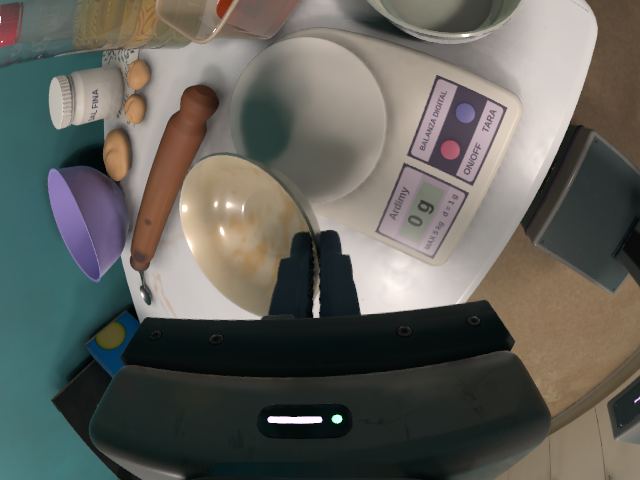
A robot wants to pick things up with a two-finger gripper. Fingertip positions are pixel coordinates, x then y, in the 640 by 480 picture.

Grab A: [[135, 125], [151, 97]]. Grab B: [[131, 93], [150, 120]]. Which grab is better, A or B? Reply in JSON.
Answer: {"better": "A", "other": "blocked"}

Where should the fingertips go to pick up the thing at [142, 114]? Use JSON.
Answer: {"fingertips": [[136, 83], [143, 133]]}

